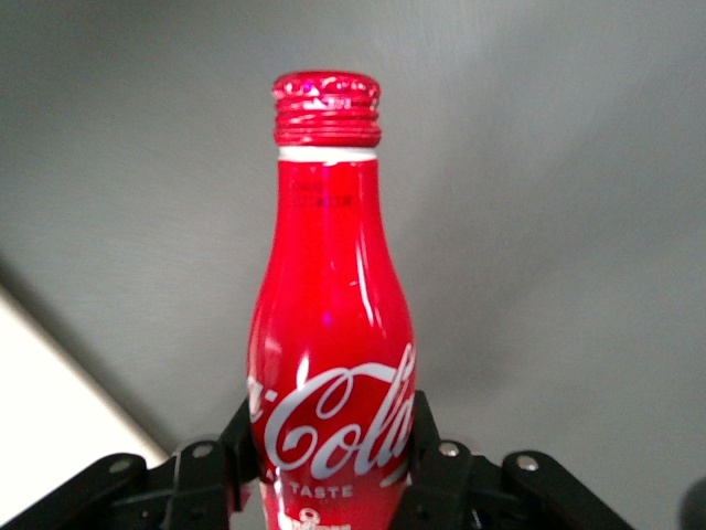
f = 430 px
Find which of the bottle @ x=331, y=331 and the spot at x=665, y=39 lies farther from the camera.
spot at x=665, y=39
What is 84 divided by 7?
12
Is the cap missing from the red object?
No, the red cap is still on top.
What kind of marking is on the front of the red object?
White cursive lettering
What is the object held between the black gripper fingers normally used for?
Holding a drink
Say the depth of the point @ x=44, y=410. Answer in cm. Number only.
26.2
